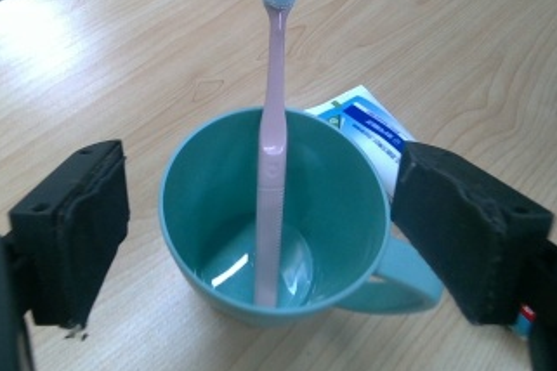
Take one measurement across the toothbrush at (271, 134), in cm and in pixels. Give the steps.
Real span ≈ 1.2 cm
Edge pixels: (260, 134), (287, 135)
Span in pixels = √((287 − 260)² + (135 − 134)²) = 27 px
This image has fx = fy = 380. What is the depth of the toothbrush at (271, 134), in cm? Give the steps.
Distance from the camera = focal length × real span ÷ span in pixels = 380 × 1.2 ÷ 27 = 16.9 cm
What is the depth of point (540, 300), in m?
0.070
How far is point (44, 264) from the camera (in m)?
0.072
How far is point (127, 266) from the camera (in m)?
0.230
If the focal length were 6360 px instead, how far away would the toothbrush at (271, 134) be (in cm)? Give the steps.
Distance from the camera = focal length × real span ÷ span in pixels = 6360 × 1.2 ÷ 27 = 282.7 cm
